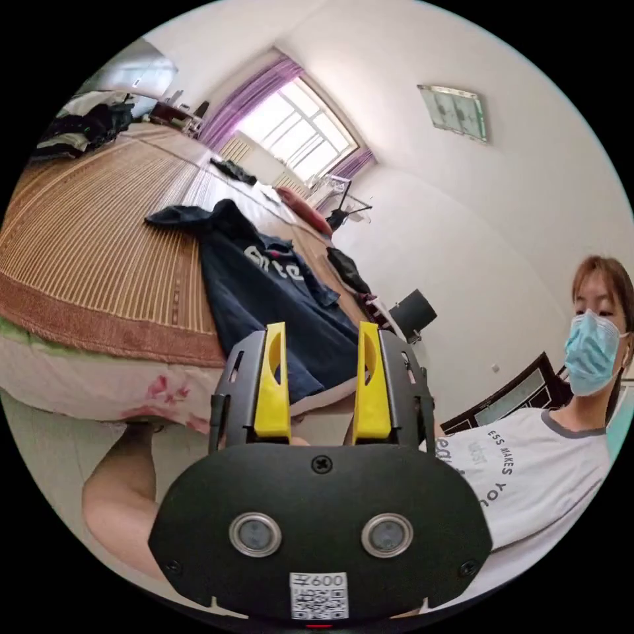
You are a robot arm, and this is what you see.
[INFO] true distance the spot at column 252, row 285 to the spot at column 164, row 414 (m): 0.391
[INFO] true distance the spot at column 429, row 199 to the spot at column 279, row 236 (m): 4.347
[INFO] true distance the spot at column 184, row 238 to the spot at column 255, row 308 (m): 0.297
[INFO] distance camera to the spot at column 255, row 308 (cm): 48.3
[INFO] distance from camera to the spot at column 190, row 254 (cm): 40.2
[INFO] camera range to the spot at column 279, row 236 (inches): 40.0
